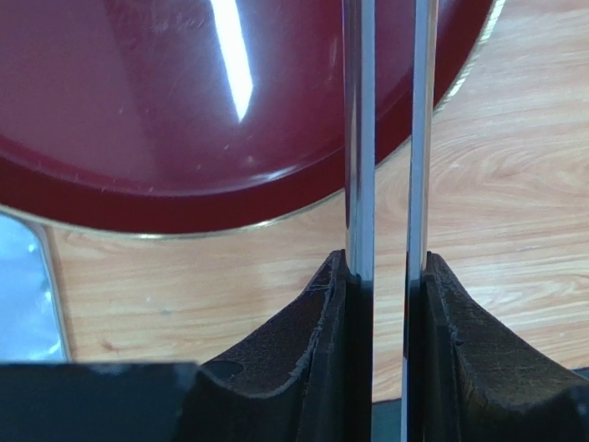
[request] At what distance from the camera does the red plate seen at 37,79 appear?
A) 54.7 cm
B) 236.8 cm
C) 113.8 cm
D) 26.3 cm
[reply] D
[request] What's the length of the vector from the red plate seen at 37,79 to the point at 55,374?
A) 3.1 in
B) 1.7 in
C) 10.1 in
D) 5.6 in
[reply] C
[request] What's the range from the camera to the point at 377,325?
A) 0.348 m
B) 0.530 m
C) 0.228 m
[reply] A
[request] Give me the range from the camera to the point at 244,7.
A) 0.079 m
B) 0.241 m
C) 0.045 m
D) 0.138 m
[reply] B
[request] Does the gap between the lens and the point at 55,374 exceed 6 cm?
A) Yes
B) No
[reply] B
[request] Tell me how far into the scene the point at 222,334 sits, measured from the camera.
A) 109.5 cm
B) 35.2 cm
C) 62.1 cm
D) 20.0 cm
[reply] B
